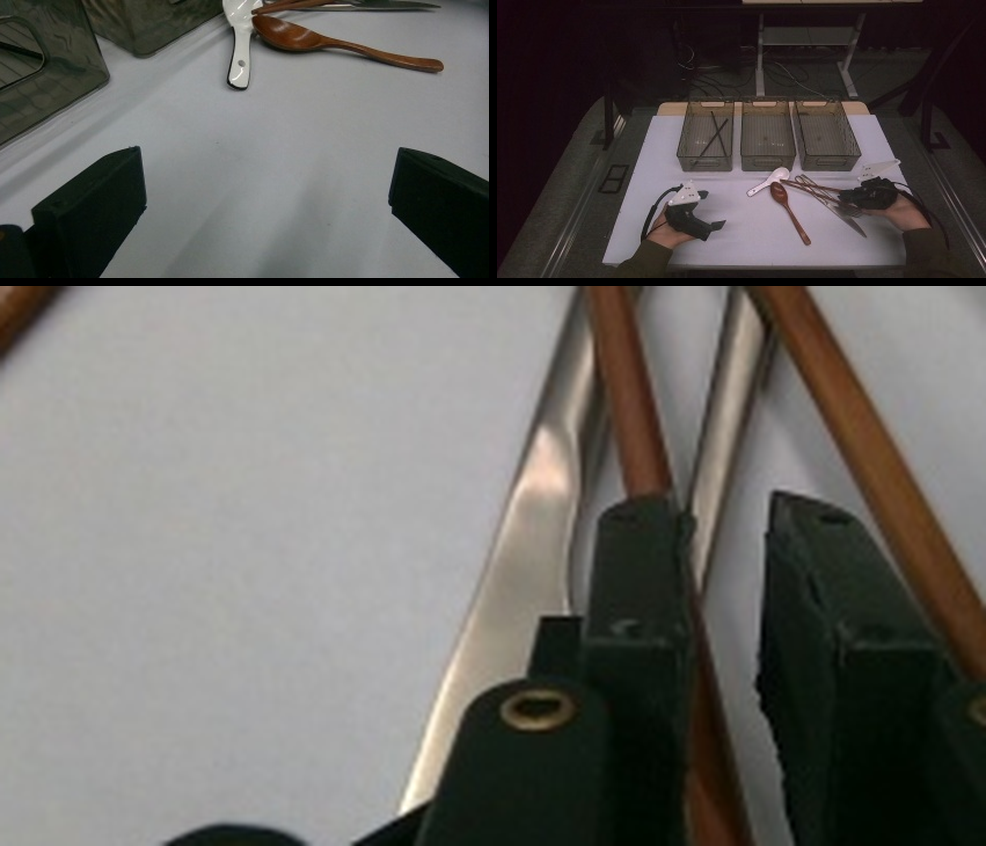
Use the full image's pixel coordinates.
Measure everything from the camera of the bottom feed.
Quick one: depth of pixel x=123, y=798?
Roughly 13.8 centimeters from the viewpoint.

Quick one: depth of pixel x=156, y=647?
Roughly 14.4 centimeters from the viewpoint.

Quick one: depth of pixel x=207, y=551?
Roughly 14.8 centimeters from the viewpoint.

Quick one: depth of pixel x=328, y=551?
Roughly 14.4 centimeters from the viewpoint.

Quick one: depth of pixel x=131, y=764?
Roughly 13.9 centimeters from the viewpoint.

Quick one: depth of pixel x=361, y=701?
Roughly 13.5 centimeters from the viewpoint.

